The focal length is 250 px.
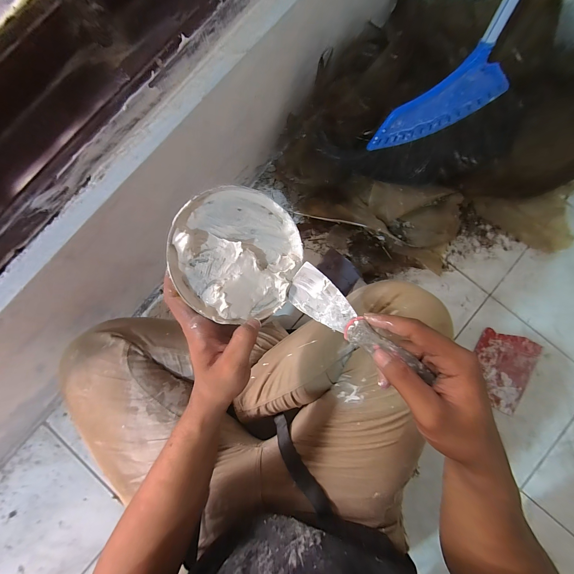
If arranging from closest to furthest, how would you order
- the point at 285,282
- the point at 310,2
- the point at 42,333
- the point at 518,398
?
the point at 285,282, the point at 310,2, the point at 42,333, the point at 518,398

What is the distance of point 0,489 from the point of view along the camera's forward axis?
596 mm

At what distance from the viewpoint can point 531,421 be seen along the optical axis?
584mm

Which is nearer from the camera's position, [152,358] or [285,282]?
[285,282]

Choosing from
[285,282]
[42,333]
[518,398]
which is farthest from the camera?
[518,398]

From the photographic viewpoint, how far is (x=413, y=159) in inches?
21.69

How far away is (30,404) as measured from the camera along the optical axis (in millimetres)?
530

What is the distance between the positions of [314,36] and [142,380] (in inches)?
25.64

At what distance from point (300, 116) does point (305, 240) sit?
0.256m

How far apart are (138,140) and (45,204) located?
0.466ft

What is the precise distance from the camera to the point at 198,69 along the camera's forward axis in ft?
1.160

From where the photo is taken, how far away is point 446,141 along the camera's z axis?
1.737 feet

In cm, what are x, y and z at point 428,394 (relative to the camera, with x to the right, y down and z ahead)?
(11.9, 9.0, 21.3)

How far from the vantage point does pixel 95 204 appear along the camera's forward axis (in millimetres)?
339

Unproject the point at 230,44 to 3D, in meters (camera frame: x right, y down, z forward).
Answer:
(-0.079, -0.340, 0.354)

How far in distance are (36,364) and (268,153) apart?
634 mm

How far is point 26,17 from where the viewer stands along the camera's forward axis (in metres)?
0.265

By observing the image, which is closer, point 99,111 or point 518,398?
point 99,111

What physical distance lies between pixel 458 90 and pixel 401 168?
0.496 feet

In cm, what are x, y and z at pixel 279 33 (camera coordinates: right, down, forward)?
(-1.1, -38.1, 38.0)

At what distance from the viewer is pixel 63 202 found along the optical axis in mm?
334

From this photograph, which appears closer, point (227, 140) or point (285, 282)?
point (285, 282)

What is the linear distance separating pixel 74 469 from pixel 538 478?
3.560 feet
